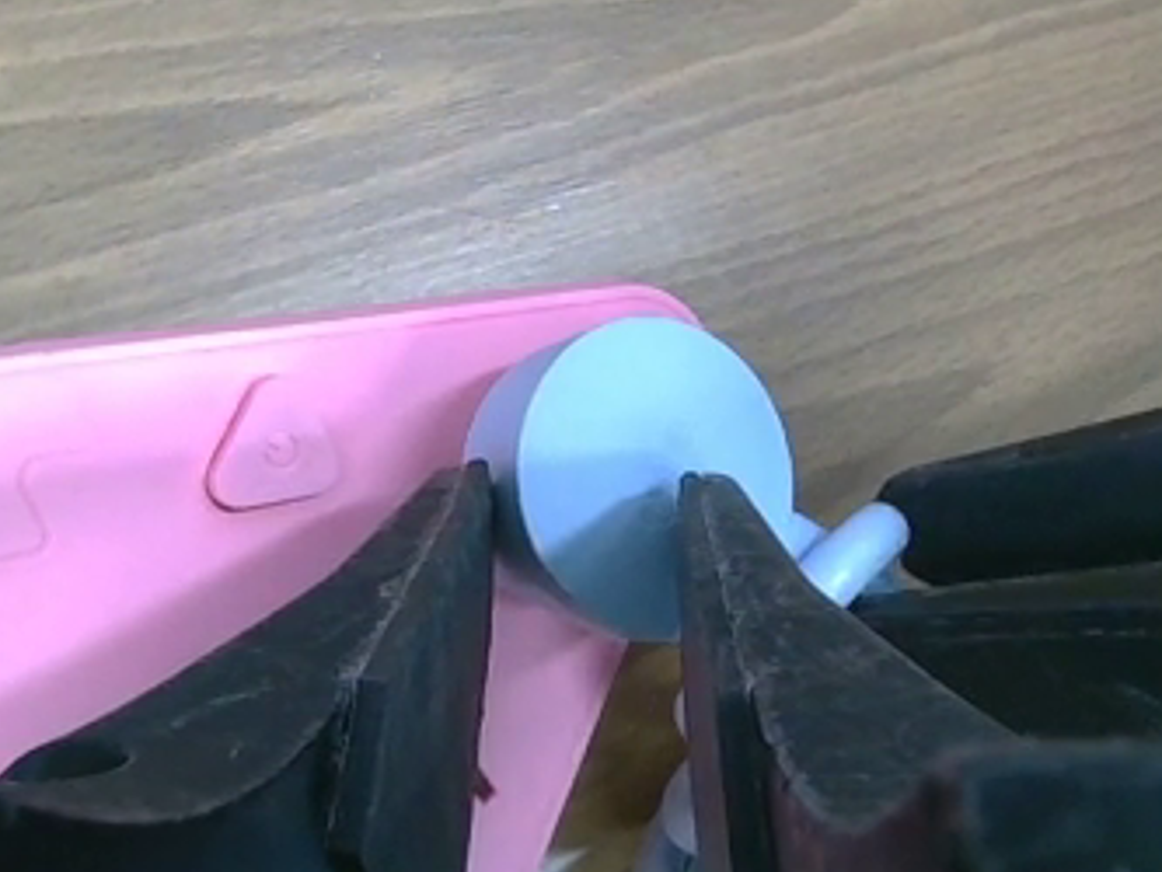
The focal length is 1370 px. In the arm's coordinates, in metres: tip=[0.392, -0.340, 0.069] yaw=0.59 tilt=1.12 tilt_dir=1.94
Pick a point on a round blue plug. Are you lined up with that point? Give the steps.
Round blue plug: at (633, 483)
Going straight down, the gripper lands at: (584, 499)
Offset right in the picture ≈ 0.004 m
Offset up in the picture ≈ 0.001 m
Picture right, in the arm's axes = (cos(yaw), sin(yaw)) = (cos(0.59), sin(0.59)) = (0.831, 0.556)
Picture up, in the arm's axes = (-sin(yaw), cos(yaw)) = (-0.556, 0.831)
Move = offset right * picture right + offset up * picture up = 0.004 * (0.831, 0.556) + 0.001 * (-0.556, 0.831) = (0.003, 0.003) m
Target = tip + move = (0.392, -0.340) + (0.003, 0.003) = (0.395, -0.337) m
Distance to move = sqrt(0.003^2 + 0.003^2) = 0.004 m
Lined up (within 0.02 m)? 0.004 < 0.02, so yes
